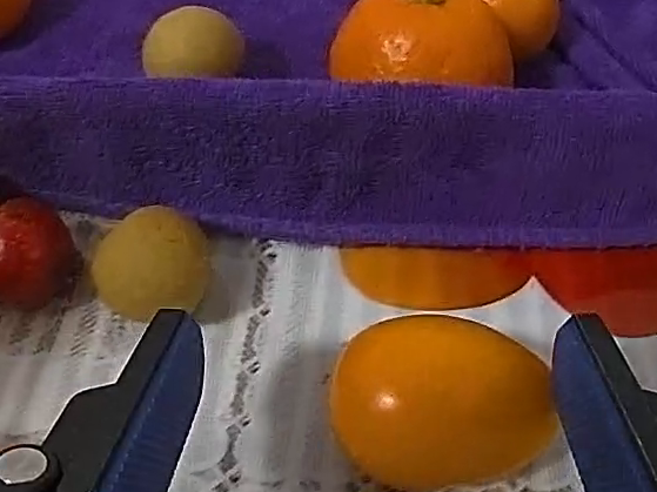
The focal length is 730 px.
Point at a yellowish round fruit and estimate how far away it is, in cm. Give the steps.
Position in the image: (192, 44)
Opposite edges: (142, 42), (246, 42)
Span in pixels = 246 - 142 = 104 px
True span ≈ 2.7 cm
Distance = focal length · true span / span in pixels = 730 · 2.7 / 104 = 19.0 cm
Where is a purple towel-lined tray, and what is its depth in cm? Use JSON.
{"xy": [316, 152], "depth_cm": 14.9}
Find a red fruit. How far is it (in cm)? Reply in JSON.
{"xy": [20, 250], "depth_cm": 14.1}
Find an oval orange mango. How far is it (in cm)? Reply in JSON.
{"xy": [440, 399], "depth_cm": 10.4}
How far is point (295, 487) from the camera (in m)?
0.125
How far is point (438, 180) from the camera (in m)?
0.153
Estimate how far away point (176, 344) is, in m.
0.103
